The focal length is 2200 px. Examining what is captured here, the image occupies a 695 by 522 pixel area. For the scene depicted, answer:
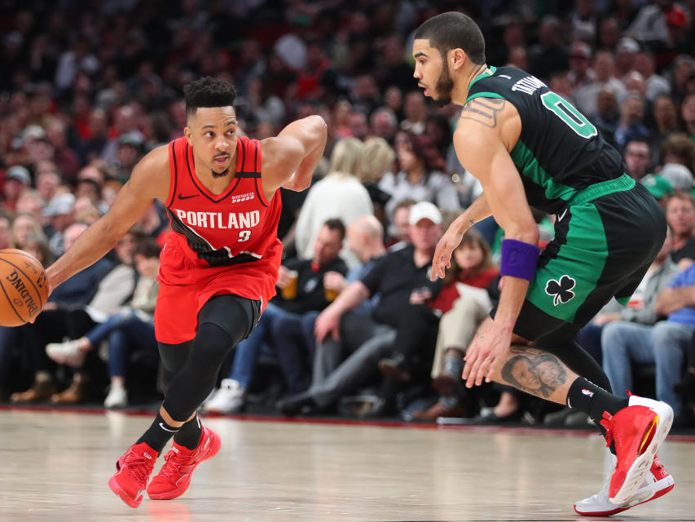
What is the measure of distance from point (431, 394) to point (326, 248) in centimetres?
174

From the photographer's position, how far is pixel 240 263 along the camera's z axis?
30.6ft

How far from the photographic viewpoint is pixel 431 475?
1037 cm

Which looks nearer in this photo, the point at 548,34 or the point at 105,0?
the point at 548,34

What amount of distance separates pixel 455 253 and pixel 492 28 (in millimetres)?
10952

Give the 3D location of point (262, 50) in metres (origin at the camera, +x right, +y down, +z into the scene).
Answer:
(-1.31, -3.24, 33.80)

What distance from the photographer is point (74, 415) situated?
17.5m

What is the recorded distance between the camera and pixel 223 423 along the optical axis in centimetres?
1601

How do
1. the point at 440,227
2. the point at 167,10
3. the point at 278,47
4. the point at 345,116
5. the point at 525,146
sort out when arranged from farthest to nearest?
the point at 167,10, the point at 278,47, the point at 345,116, the point at 440,227, the point at 525,146

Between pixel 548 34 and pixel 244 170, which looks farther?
pixel 548 34

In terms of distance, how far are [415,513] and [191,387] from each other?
3.56 ft

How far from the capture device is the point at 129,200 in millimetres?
8838

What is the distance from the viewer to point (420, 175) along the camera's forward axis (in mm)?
19786

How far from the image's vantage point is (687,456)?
12.1 meters

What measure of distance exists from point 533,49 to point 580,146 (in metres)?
17.9

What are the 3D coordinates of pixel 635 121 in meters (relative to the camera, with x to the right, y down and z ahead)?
(2.63, -1.28, 20.11)

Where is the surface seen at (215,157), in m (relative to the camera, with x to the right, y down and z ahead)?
(-0.52, -0.41, 8.65)

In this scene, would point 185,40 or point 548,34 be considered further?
point 185,40

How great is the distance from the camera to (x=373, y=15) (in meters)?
30.3

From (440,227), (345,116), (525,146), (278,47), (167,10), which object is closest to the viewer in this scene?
(525,146)

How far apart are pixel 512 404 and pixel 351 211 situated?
335cm

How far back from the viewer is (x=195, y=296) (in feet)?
30.2

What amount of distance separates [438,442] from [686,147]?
18.2 ft
